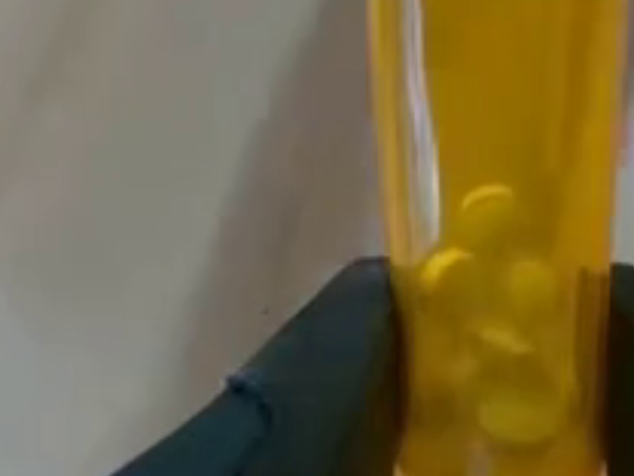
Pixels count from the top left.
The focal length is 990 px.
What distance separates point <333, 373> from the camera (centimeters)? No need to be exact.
Roughly 8 cm from the viewpoint.
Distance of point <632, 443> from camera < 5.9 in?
yes
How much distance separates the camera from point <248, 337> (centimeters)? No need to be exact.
Depth: 24 cm.
